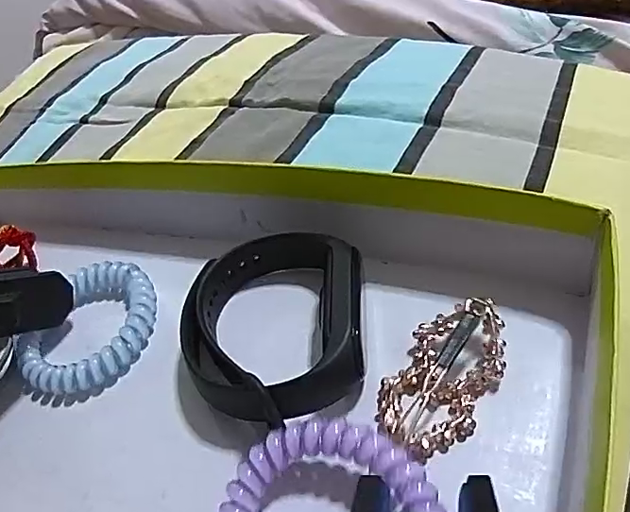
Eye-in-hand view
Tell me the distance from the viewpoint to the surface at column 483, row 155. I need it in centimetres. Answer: roughly 22.9 cm
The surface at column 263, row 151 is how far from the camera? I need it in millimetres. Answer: roughly 255 mm
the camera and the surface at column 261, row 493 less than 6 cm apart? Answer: no
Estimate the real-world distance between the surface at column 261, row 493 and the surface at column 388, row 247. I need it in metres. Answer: roughly 0.086 m
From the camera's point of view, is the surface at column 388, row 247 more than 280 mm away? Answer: no
